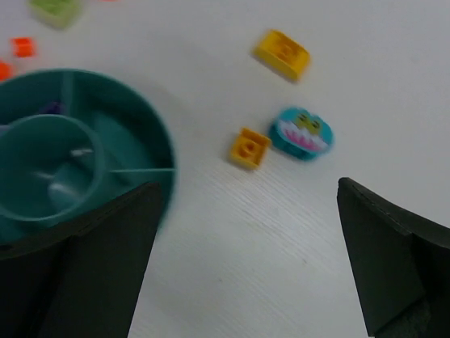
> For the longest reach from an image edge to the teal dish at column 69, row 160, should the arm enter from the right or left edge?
Right
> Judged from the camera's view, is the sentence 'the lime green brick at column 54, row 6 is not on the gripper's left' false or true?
False
